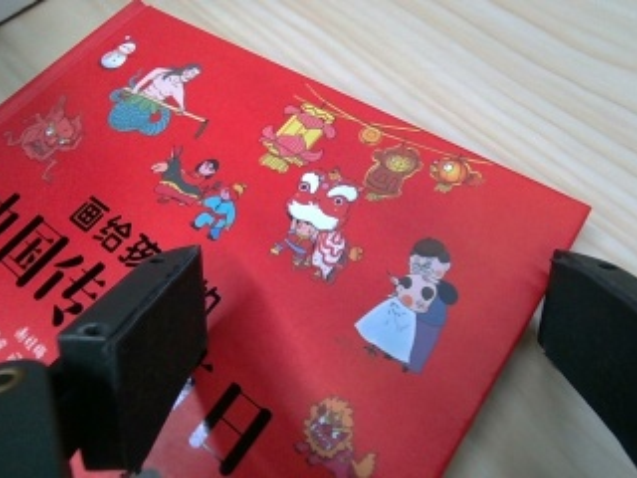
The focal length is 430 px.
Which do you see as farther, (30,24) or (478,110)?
(30,24)

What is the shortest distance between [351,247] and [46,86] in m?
0.12

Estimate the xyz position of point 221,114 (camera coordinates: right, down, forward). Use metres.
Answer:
(-0.028, -0.036, 0.126)

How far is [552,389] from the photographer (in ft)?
0.32

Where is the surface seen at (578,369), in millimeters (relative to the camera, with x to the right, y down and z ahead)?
(47, 24, 77)

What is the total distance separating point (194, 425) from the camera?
8.4 cm

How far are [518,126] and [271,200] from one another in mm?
80

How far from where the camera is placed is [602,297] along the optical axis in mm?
70

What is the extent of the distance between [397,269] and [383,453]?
36mm

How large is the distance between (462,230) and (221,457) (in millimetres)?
68

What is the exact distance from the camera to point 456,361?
0.08 meters

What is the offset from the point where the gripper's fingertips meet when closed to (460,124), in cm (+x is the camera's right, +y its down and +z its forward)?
(3.3, -4.2, 2.1)

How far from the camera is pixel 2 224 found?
11.5 cm

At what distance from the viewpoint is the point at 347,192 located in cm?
10.4

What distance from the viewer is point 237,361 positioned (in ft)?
0.29

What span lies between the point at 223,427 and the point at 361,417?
0.087 ft

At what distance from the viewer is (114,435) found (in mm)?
59

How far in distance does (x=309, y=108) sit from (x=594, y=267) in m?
0.08

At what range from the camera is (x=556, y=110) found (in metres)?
0.13

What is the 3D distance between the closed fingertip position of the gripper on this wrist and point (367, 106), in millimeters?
44

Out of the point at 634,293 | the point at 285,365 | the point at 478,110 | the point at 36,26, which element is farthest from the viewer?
the point at 36,26

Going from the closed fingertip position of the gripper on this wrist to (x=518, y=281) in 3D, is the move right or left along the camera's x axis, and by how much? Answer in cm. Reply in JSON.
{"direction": "right", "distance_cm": 3.0}

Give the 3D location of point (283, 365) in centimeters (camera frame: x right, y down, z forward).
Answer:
(-0.7, 2.5, 8.7)

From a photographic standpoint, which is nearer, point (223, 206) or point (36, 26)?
point (223, 206)

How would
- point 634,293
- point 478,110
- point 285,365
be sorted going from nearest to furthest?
1. point 634,293
2. point 285,365
3. point 478,110

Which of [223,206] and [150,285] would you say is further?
[223,206]

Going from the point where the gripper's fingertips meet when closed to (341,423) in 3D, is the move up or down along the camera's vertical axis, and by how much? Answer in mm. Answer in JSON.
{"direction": "down", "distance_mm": 28}
